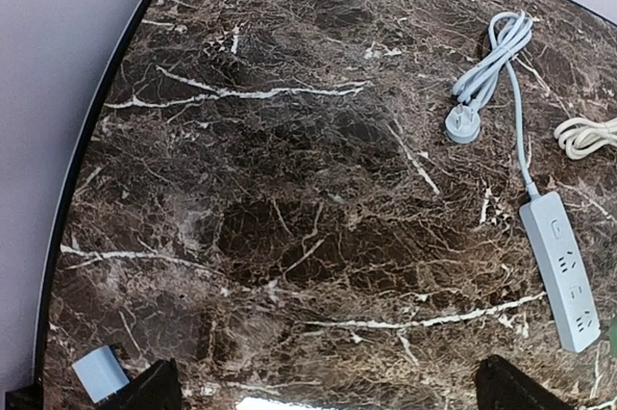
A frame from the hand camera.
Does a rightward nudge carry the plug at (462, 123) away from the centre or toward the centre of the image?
away from the centre

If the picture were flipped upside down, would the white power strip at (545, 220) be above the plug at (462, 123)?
yes

